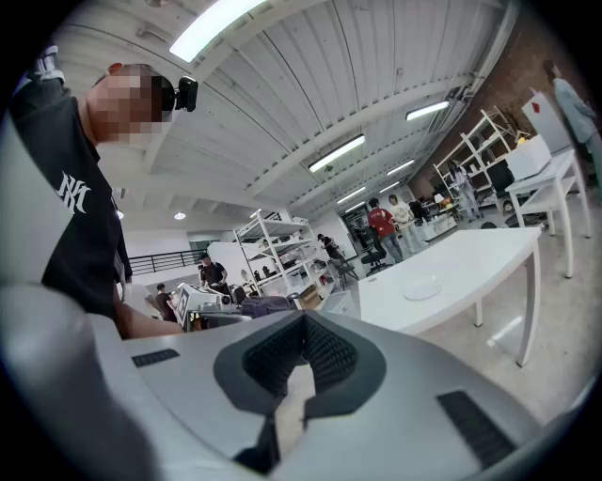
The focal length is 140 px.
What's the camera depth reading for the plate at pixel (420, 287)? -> Its depth is about 0.48 m.
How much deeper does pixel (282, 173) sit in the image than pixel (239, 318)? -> Pixel (282, 173) is farther by 2.54 m.
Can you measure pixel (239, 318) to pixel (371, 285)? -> approx 0.81 m
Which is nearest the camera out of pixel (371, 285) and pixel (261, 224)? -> That's pixel (371, 285).
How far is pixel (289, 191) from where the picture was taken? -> Roughly 3.99 m.
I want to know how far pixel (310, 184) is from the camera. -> Roughly 4.17 m.
